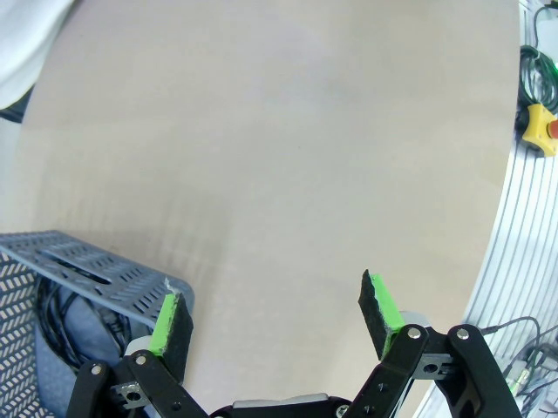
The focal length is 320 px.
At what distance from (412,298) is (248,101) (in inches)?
10.89

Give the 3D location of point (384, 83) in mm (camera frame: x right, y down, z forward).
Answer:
(112, -141, 309)

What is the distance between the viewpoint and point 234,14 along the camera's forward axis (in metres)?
0.30

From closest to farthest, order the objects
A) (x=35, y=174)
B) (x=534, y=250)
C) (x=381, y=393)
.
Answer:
(x=381, y=393) < (x=35, y=174) < (x=534, y=250)

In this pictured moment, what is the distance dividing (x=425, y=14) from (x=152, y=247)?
0.42m

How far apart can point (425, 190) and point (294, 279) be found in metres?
0.17

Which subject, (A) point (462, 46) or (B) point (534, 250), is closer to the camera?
(A) point (462, 46)

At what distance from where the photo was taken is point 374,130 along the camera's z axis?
312 millimetres

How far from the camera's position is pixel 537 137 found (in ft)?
1.36

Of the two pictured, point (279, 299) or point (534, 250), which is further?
point (534, 250)

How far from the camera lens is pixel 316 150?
31.1cm

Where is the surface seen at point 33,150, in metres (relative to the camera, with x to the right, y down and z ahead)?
(-0.300, -0.077, 0.297)

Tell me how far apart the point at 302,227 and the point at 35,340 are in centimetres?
38.0

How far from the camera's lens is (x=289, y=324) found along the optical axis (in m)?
0.32

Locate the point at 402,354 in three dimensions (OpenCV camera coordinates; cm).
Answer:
(3.6, 4.2, 8.3)

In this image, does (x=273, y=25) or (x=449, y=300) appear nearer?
(x=273, y=25)

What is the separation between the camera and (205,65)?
0.986 feet

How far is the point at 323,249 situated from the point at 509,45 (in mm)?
388

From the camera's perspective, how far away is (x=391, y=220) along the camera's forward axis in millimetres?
318

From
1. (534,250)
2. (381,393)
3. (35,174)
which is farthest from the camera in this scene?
(534,250)

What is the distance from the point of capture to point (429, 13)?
306 mm

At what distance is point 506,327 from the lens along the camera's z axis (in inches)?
19.14

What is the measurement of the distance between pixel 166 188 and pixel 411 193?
257 millimetres
